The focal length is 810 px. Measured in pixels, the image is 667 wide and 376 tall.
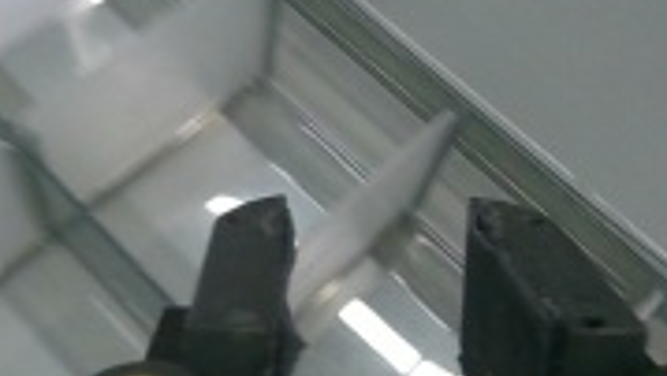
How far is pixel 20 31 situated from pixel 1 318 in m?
0.07

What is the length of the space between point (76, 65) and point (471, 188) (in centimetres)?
9.8

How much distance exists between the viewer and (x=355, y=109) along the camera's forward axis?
0.635 feet

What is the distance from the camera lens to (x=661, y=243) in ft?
0.60

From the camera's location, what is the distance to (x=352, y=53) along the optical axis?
6.79 inches

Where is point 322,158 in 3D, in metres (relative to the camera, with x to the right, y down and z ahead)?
(-0.003, -0.007, 0.190)

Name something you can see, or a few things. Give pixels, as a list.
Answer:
- thin divider wall (367, 225)

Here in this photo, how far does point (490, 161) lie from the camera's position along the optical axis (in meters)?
0.16

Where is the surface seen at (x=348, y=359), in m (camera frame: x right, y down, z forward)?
(0.003, 0.036, 0.168)

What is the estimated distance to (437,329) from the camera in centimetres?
17.4

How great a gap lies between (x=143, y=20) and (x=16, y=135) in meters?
0.07

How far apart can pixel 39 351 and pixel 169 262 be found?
0.03 m

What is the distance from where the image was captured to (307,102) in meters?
0.20

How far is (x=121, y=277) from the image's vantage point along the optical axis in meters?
0.15

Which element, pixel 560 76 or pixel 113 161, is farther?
pixel 560 76

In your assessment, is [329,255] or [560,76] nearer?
[329,255]

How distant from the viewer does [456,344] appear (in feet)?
0.57

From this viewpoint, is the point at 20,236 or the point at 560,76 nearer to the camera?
the point at 20,236
